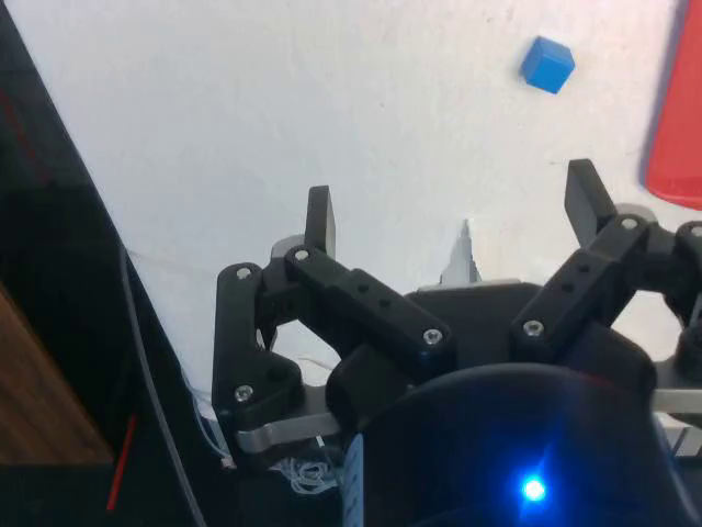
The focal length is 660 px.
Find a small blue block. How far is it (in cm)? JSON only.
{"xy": [546, 66], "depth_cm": 53.6}
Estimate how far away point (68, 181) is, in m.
1.73
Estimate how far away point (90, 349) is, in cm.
139.3
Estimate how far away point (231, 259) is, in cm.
75.1
